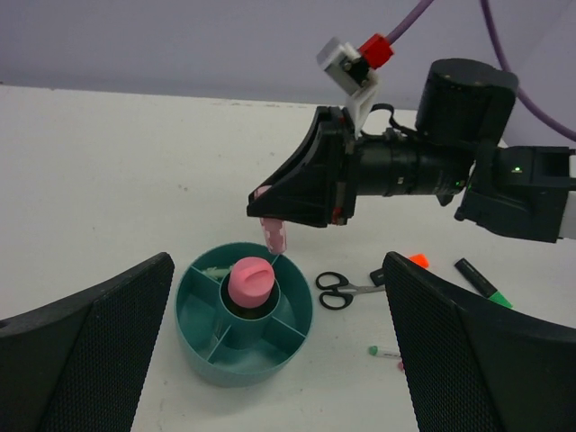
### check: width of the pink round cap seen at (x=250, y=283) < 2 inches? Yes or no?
yes

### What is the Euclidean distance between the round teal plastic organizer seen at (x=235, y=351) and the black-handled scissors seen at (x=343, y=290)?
approximately 7.4 inches

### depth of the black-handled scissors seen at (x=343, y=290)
approximately 20.3 inches

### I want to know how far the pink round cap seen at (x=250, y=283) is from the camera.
approximately 12.5 inches

